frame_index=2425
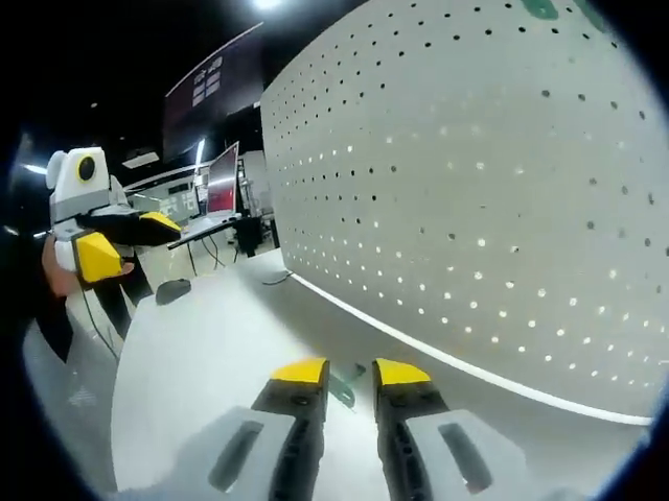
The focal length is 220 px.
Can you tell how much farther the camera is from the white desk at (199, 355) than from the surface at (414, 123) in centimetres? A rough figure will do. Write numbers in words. eight centimetres
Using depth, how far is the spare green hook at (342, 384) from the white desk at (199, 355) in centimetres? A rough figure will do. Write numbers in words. twenty centimetres
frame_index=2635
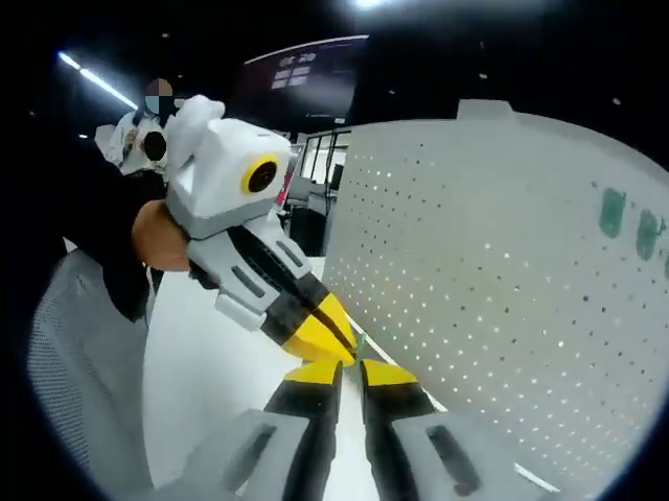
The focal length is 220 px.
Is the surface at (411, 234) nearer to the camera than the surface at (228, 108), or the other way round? the surface at (411, 234)
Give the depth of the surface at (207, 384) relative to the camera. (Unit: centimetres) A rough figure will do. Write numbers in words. twenty-one centimetres
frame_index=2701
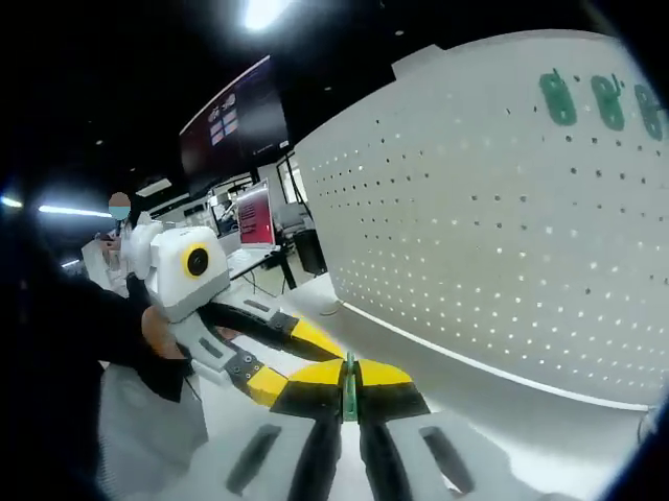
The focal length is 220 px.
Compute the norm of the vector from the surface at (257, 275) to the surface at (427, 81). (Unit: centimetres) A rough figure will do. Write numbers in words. three hundred fifty-seven centimetres
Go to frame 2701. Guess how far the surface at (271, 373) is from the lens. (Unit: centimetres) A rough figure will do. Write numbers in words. thirteen centimetres
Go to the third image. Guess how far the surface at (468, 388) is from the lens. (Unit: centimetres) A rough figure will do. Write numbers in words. twenty-two centimetres
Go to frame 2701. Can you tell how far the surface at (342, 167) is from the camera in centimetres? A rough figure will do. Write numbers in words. thirty-two centimetres
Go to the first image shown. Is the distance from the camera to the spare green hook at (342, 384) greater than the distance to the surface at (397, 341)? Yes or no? no
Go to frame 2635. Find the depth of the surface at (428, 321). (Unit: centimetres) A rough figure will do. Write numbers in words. twenty-seven centimetres
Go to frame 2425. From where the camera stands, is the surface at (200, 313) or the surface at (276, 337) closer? the surface at (276, 337)
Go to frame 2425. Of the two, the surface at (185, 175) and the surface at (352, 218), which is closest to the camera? the surface at (352, 218)
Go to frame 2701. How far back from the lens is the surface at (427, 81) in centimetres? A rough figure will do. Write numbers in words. sixteen centimetres
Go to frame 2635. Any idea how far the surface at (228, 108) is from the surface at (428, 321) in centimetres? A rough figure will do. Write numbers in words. one hundred five centimetres
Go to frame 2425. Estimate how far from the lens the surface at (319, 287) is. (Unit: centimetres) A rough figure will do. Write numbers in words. thirty-five centimetres
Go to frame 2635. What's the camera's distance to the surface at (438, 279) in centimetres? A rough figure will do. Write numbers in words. twenty-six centimetres
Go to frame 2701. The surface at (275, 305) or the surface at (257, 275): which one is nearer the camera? the surface at (275, 305)
